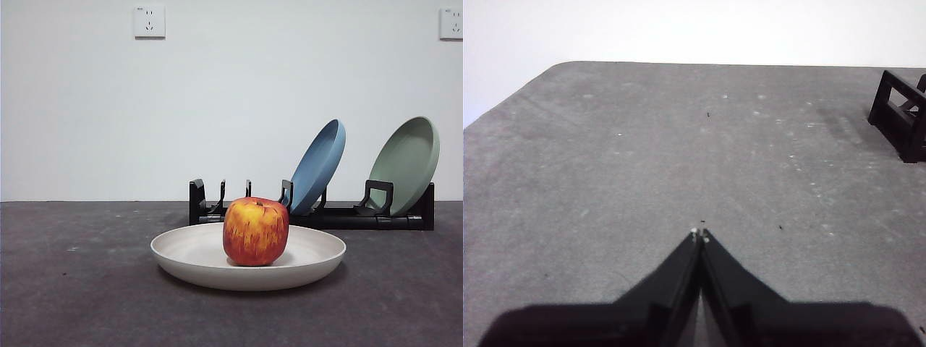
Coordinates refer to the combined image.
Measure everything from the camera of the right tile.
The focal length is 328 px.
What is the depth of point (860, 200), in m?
0.343
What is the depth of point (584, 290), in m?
0.251
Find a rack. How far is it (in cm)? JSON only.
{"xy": [901, 115], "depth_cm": 43.1}
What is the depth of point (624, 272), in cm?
26.5
